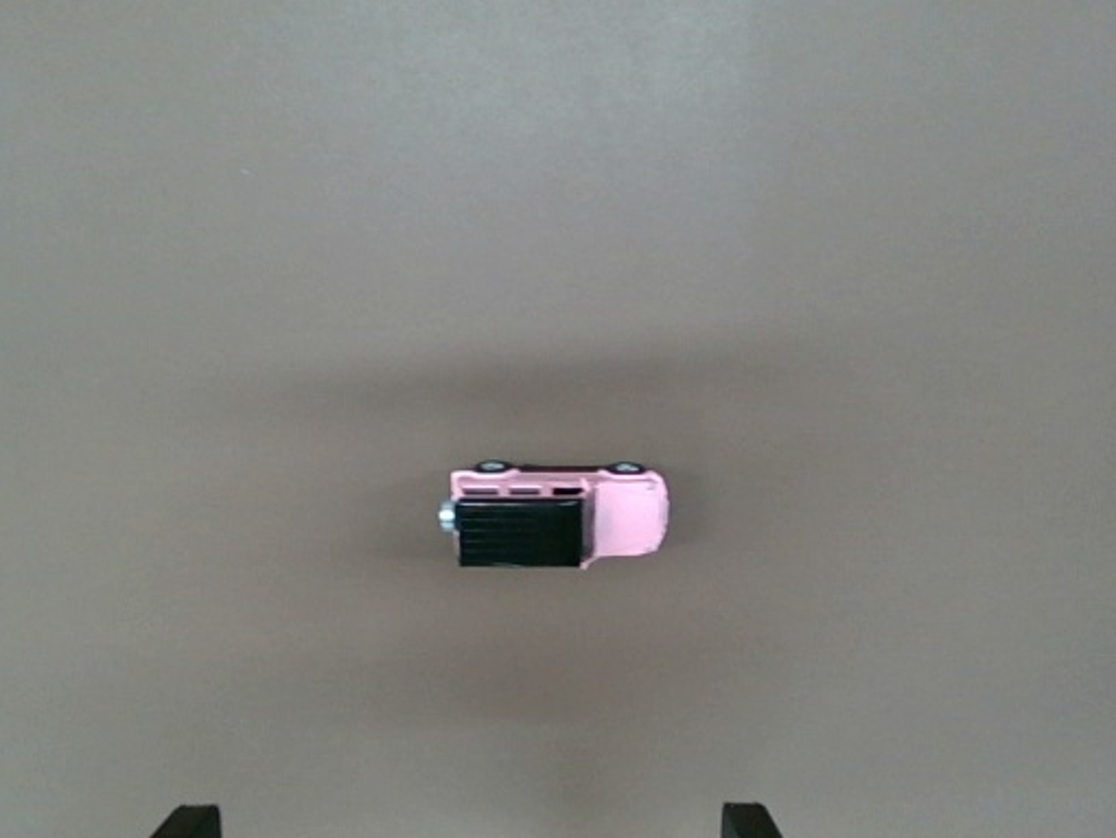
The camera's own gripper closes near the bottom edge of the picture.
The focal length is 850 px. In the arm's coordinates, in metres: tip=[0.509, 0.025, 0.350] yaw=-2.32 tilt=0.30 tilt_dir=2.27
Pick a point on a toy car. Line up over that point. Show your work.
Toy car: pixel (513, 515)
Where the gripper would land: (532, 376)
Offset right in the picture: about -0.011 m
Offset up in the picture: about -0.065 m
Picture right, in the arm's axes = (cos(yaw), sin(yaw)) = (cos(-2.32), sin(-2.32)) = (-0.681, -0.732)
Picture up, in the arm's axes = (-sin(yaw), cos(yaw)) = (0.732, -0.681)
Move = offset right * picture right + offset up * picture up = -0.011 * (-0.681, -0.732) + (-0.065) * (0.732, -0.681) = (-0.040, 0.052) m
Goal = tip + move = (0.509, 0.025) + (-0.040, 0.052) = (0.469, 0.077) m
Distance to move = sqrt((-0.040)^2 + 0.052^2) = 0.066 m
Lined up before moving (within 0.02 m)? 0.066 >= 0.02, so no
